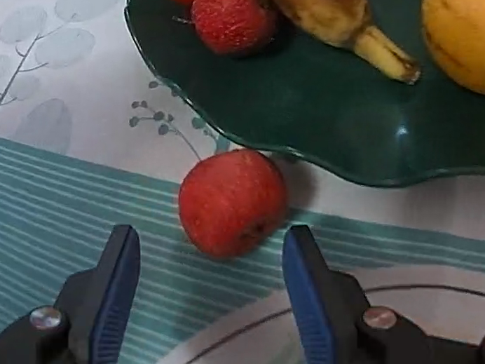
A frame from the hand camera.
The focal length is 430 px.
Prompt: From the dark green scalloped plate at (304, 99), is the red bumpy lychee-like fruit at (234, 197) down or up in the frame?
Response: down

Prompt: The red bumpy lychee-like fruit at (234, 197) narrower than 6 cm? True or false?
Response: True

